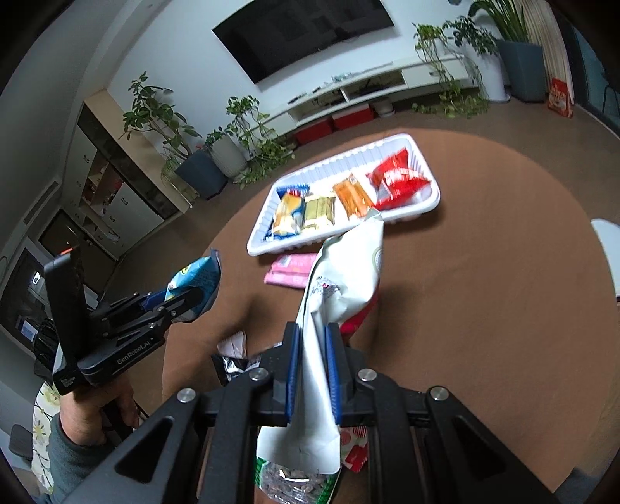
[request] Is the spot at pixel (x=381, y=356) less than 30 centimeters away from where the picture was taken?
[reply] yes
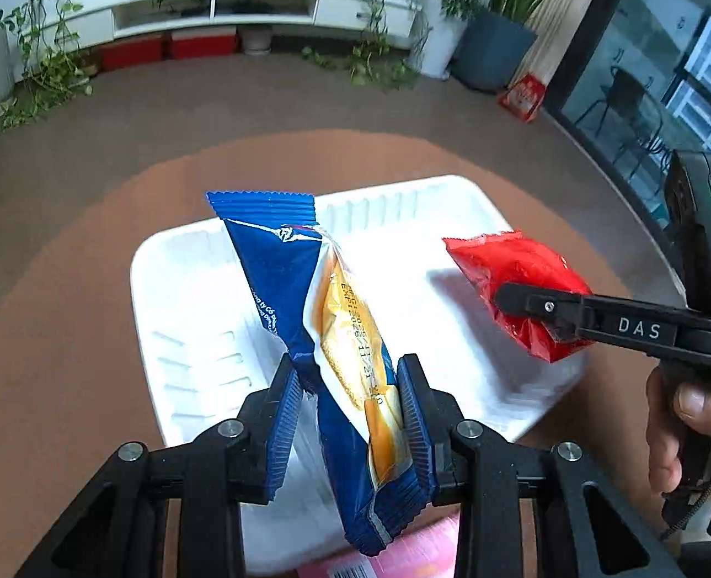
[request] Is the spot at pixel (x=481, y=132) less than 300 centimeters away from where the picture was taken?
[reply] yes
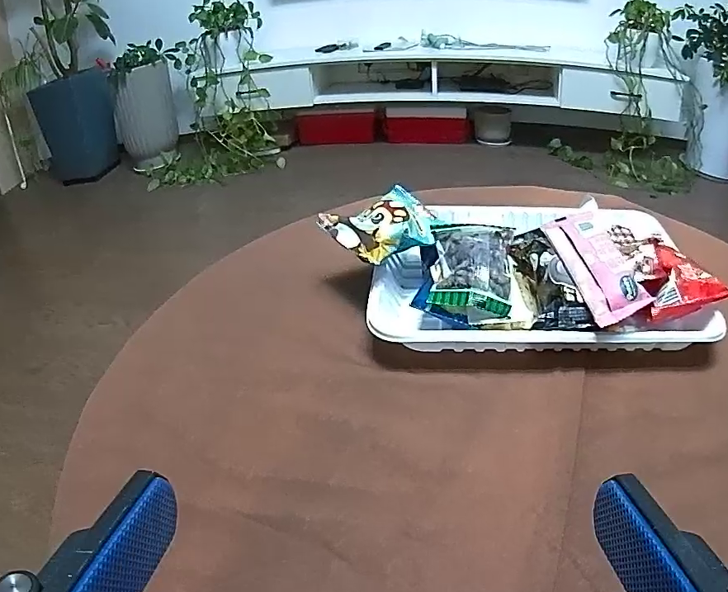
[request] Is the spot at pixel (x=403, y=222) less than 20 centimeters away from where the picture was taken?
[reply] no
